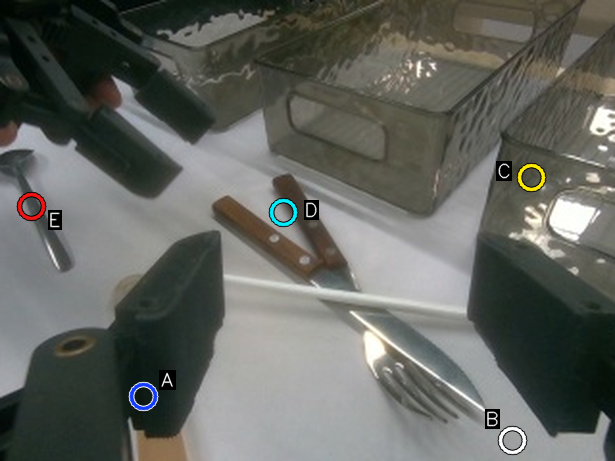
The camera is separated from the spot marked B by 175 mm.
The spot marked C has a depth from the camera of 207 mm.
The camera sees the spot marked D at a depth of 293 mm.
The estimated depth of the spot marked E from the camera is 312 mm.
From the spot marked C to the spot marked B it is 122 mm.
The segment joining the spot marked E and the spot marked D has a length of 191 mm.
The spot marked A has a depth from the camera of 66 mm.
